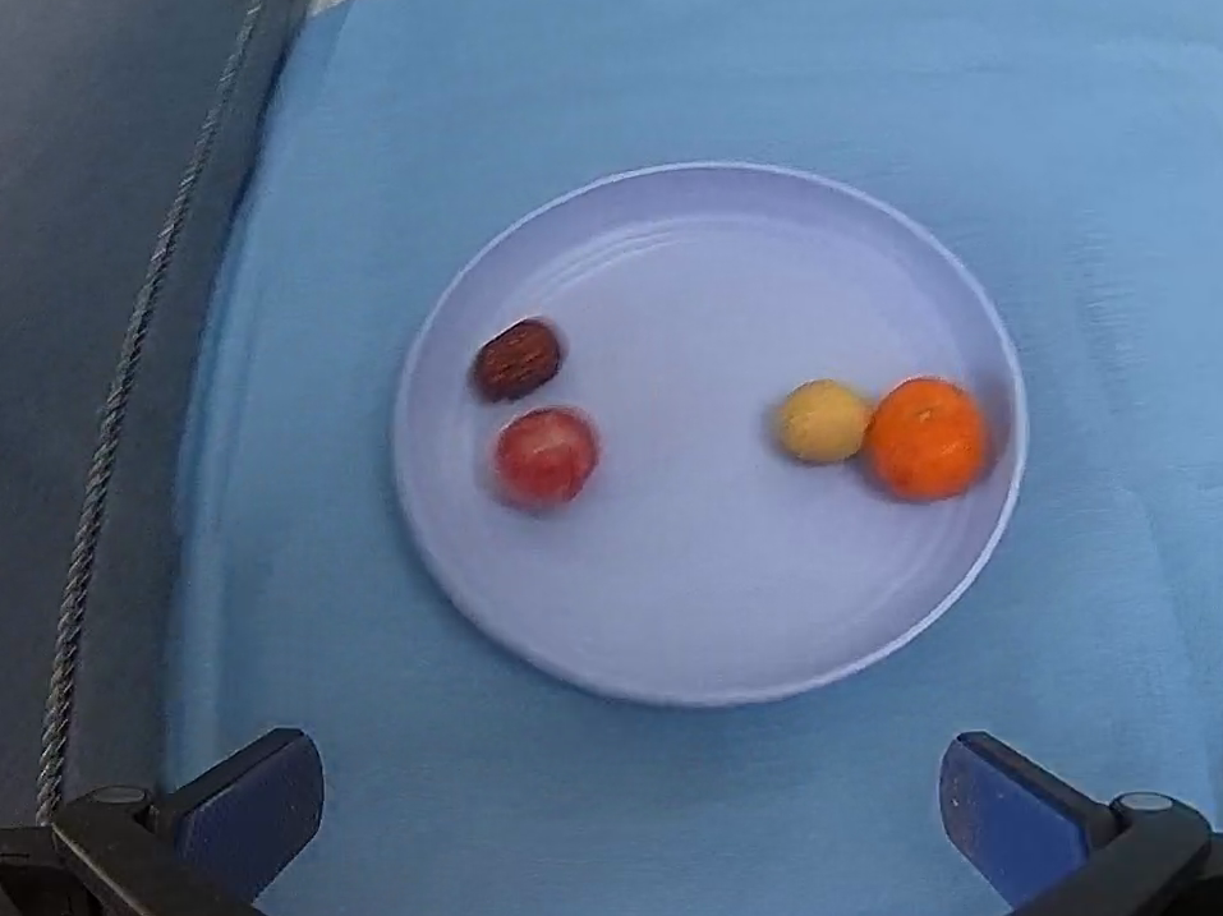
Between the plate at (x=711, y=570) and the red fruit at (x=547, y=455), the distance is 61 millimeters.
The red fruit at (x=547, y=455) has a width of 32 millimeters.
